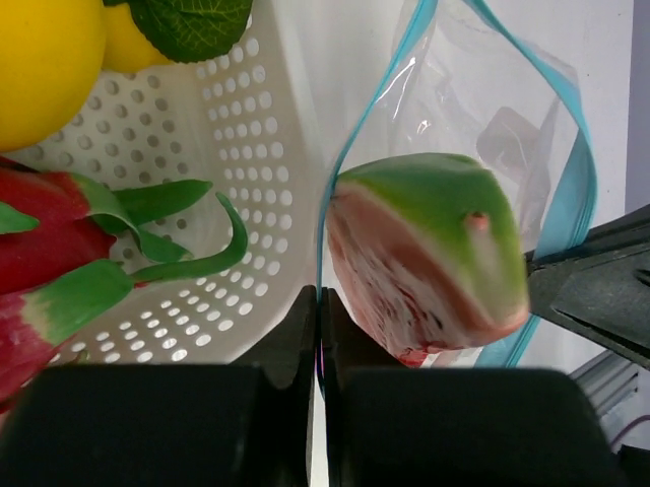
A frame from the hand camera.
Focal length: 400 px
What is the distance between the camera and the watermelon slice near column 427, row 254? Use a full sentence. The watermelon slice near column 427, row 254 appears at a camera distance of 8.6 cm.
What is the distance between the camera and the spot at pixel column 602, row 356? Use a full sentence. The spot at pixel column 602, row 356 appears at a camera distance of 60.6 cm.
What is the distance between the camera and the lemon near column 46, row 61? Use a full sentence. The lemon near column 46, row 61 appears at a camera distance of 11.5 cm.
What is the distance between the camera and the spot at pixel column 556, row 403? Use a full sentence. The spot at pixel column 556, row 403 appears at a camera distance of 3.1 cm.
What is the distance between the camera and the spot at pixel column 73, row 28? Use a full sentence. The spot at pixel column 73, row 28 appears at a camera distance of 12.1 cm.
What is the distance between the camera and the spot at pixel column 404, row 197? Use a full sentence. The spot at pixel column 404, row 197 appears at a camera distance of 9.4 cm.
